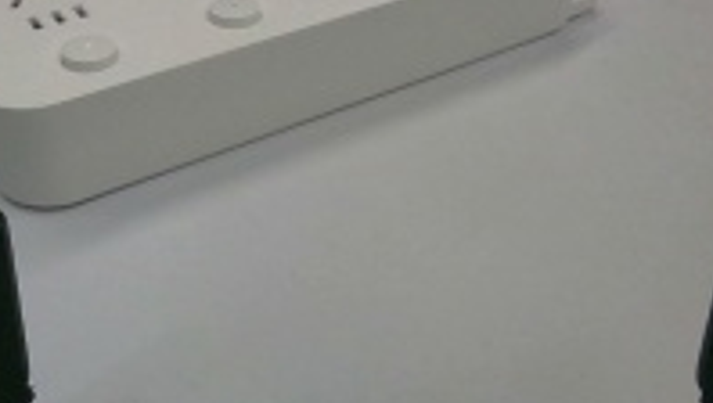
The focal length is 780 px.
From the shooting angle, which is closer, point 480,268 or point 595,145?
point 480,268

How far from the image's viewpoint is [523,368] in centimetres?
16.7

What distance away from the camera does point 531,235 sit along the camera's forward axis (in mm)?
201

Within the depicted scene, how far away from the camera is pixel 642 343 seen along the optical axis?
17.5cm

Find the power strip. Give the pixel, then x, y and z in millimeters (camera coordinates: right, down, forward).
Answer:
[264,23], at (-25, -47, 214)

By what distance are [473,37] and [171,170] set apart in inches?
4.17

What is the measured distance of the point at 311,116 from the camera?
23.1 centimetres

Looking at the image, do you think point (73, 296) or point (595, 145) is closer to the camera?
point (73, 296)

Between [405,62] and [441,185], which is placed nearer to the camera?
[441,185]

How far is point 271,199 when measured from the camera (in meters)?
0.206

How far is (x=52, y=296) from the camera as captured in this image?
6.88 inches

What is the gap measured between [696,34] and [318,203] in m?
0.164

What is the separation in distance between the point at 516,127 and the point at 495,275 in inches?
2.52

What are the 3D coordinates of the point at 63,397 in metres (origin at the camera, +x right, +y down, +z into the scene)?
(-0.061, 0.040, 0.154)

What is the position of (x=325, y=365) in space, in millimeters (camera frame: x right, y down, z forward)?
(-7, 35, 165)

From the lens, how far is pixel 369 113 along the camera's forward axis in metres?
0.239

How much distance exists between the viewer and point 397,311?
178mm

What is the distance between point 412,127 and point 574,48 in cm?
7.6
